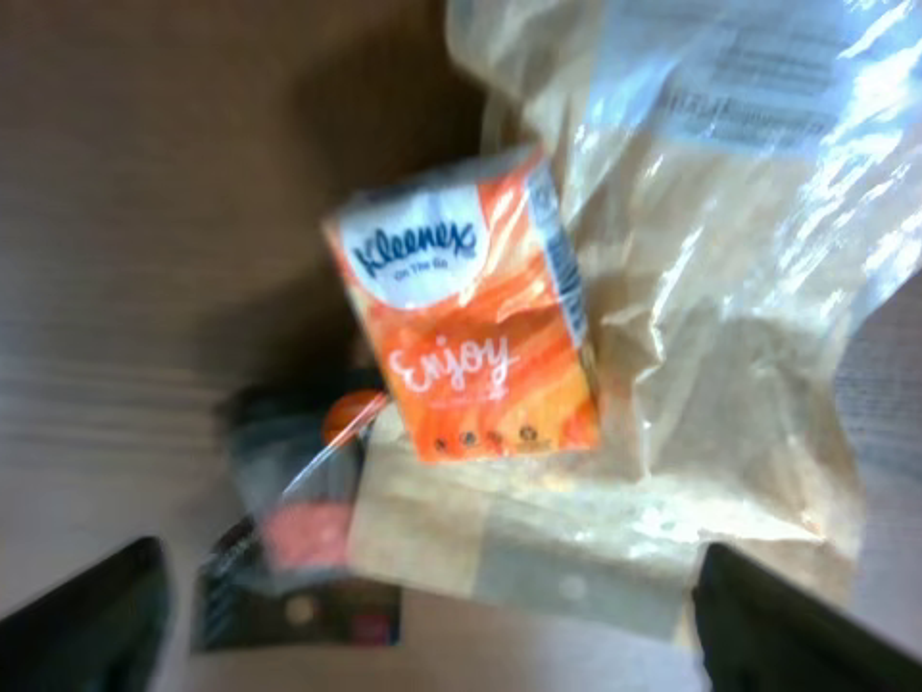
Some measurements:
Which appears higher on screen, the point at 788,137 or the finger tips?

The point at 788,137.

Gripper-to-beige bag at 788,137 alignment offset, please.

Right by 75mm / up by 57mm.

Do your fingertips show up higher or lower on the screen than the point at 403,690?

Higher.

